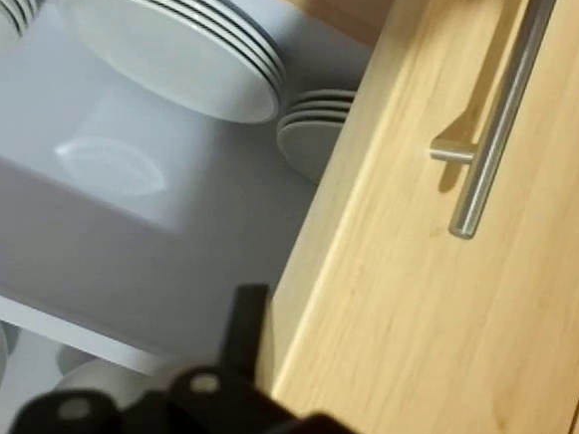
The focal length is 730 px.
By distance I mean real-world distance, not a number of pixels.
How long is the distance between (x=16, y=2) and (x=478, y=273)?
478mm

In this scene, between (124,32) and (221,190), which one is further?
(221,190)

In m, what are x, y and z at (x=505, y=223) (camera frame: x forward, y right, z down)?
(0.403, 0.121, 0.004)

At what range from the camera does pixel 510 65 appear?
1.080 feet

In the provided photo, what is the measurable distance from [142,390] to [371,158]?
0.411 metres

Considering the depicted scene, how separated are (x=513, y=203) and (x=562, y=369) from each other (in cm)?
19.4

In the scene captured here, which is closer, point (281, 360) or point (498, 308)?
point (281, 360)

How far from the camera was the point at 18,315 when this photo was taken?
0.565m

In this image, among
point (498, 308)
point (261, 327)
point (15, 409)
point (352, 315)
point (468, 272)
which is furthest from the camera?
point (15, 409)

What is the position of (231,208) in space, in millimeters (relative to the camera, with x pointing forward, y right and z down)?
(826, -64, -9)

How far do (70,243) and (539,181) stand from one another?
1.716ft

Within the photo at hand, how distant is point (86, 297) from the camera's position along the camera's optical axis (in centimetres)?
78.5

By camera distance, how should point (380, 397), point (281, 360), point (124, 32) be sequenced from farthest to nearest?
point (124, 32), point (380, 397), point (281, 360)

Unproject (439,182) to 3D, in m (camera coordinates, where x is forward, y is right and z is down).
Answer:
(0.341, 0.071, -0.016)

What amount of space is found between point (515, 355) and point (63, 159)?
53.0 centimetres

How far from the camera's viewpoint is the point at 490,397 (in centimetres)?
43.7

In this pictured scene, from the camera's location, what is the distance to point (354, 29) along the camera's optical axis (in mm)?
581

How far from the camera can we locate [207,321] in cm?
81.2

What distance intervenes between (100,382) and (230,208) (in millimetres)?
263

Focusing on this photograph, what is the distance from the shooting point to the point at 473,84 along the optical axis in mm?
344

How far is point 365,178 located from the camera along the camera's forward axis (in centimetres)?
29.5

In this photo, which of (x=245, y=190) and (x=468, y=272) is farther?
(x=245, y=190)

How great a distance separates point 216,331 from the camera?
814 millimetres
